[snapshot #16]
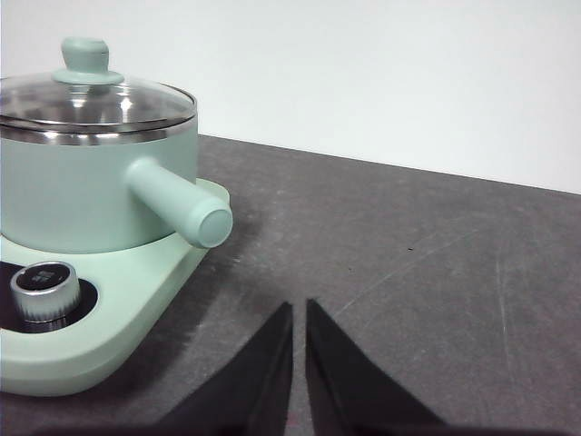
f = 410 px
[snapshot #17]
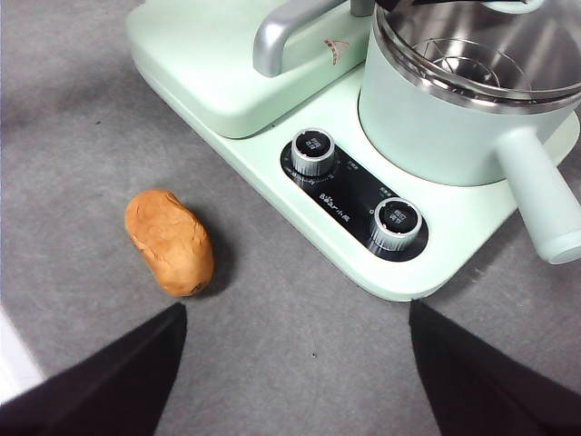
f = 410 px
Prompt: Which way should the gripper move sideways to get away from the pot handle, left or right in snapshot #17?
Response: left

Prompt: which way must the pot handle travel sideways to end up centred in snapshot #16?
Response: right

